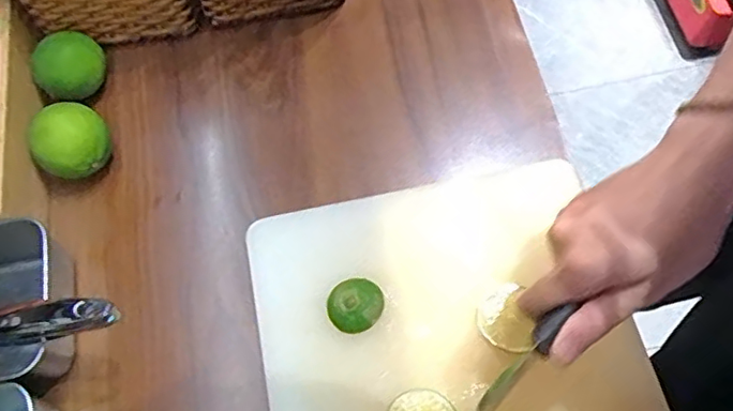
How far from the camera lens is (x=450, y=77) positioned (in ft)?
1.650

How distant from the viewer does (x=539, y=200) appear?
44.7 centimetres

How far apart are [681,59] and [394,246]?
1237 millimetres

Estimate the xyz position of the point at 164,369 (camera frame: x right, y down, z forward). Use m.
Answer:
(-0.136, 0.111, 0.415)

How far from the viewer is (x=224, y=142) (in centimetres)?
48.3

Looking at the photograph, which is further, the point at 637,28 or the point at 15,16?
the point at 637,28

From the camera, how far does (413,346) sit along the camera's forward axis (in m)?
0.409

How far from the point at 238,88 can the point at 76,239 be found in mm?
169

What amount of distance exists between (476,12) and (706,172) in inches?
11.21

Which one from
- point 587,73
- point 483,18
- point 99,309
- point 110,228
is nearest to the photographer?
point 99,309

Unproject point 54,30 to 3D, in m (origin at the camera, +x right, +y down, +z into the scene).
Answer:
(-0.247, -0.139, 0.487)

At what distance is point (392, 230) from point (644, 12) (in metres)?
1.271

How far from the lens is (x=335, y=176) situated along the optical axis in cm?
47.0

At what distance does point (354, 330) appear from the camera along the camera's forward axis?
0.414 m

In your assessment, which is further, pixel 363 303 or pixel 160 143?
pixel 160 143

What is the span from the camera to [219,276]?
0.437 m

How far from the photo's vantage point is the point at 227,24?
1.701 ft

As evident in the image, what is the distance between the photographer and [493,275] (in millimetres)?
420

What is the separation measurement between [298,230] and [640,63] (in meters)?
1.217

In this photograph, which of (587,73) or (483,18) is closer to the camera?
(483,18)

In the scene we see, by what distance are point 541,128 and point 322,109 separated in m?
0.173

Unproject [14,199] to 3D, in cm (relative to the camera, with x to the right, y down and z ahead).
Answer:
(-25.9, -0.4, 45.3)

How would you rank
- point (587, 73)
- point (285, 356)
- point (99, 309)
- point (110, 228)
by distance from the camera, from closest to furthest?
1. point (99, 309)
2. point (285, 356)
3. point (110, 228)
4. point (587, 73)
